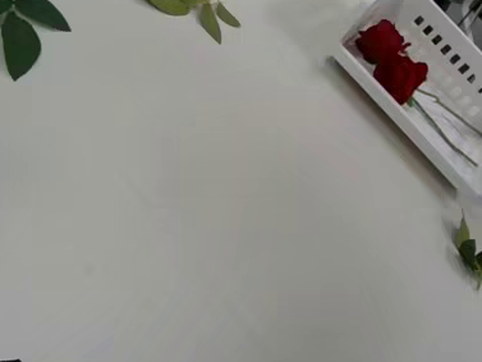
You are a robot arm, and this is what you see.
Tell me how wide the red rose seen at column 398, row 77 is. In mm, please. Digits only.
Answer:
66
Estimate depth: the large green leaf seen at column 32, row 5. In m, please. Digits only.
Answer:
0.52
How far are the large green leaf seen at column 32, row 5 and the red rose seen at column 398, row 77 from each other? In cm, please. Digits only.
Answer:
53
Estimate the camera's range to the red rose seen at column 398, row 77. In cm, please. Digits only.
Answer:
79
